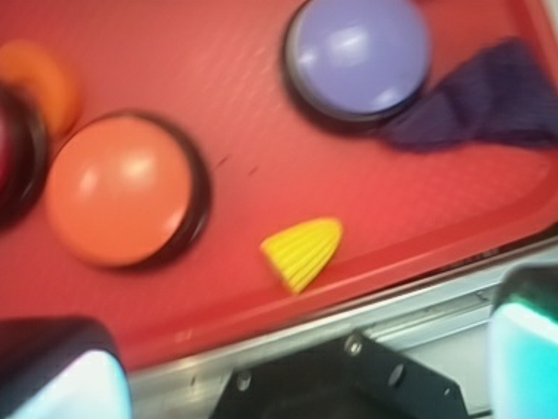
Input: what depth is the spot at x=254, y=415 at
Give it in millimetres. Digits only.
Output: 258
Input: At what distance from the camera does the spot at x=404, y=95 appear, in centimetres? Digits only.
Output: 25
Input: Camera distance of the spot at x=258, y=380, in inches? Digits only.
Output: 10
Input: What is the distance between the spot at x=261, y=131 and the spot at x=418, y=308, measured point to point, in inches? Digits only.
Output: 5
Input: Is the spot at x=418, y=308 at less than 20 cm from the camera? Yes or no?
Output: No.
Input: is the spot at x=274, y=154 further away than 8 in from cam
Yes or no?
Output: Yes.
